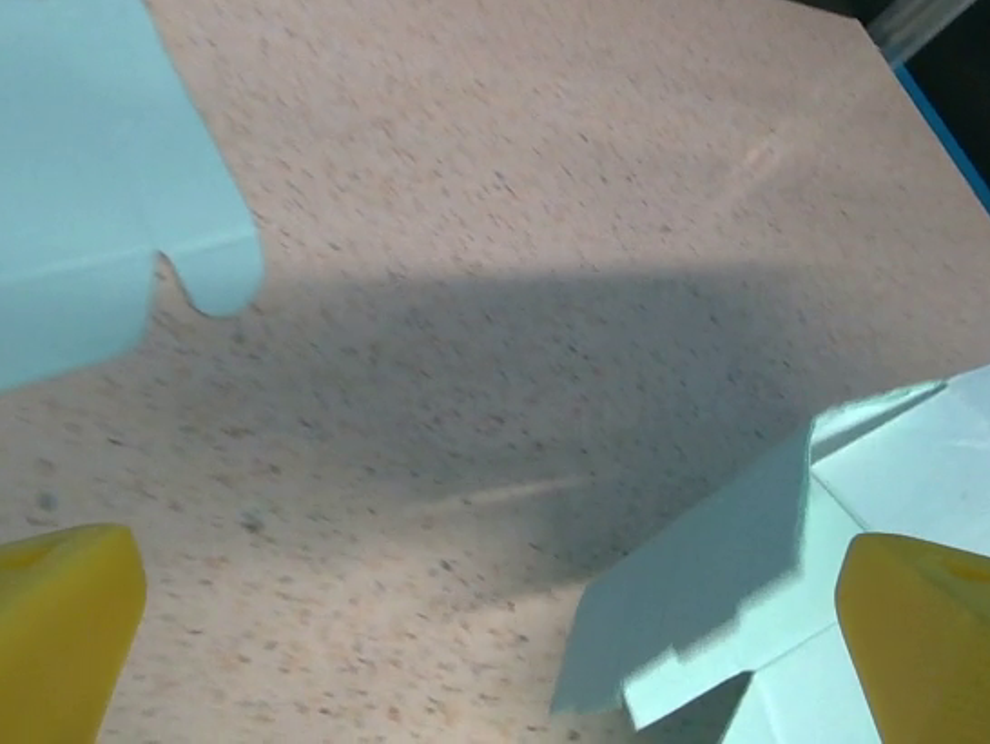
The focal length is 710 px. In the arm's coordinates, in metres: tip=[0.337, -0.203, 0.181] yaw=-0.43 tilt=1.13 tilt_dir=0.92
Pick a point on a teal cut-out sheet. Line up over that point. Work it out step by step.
Teal cut-out sheet: at (62, 164)
Where the gripper would land: (259, 695)
Error right in the picture: about -0.113 m
Error up in the picture: about 0.179 m
Picture right, in the arm's axes = (cos(yaw), sin(yaw)) = (cos(-0.43), sin(-0.43)) = (0.909, -0.417)
Picture up, in the arm's axes = (-sin(yaw), cos(yaw)) = (0.417, 0.909)
Move = error right * picture right + error up * picture up = -0.113 * (0.909, -0.417) + 0.179 * (0.417, 0.909) = (-0.028, 0.210) m
New position = tip + move = (0.337, -0.203) + (-0.028, 0.210) = (0.309, 0.007) m
Distance to move = sqrt((-0.028)^2 + 0.210^2) = 0.212 m
Lined up before the move (within 0.02 m)? 0.212 >= 0.02, so no
